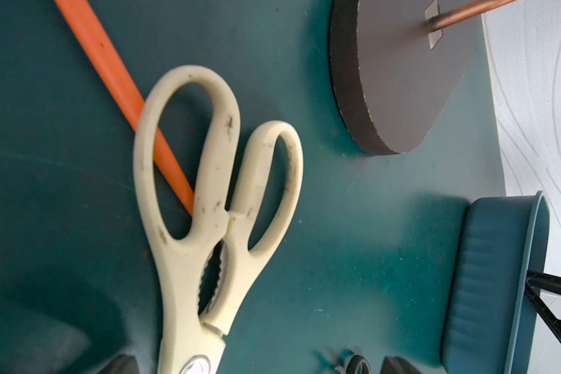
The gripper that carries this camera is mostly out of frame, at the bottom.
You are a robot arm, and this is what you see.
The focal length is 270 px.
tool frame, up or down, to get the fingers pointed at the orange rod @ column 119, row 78 Up
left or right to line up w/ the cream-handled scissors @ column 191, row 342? Left
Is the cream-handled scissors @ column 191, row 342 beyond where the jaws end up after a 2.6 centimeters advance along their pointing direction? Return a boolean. False
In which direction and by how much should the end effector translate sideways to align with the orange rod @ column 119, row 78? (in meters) 0.046 meters left
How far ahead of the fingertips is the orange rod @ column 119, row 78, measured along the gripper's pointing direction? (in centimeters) 3.5 centimeters
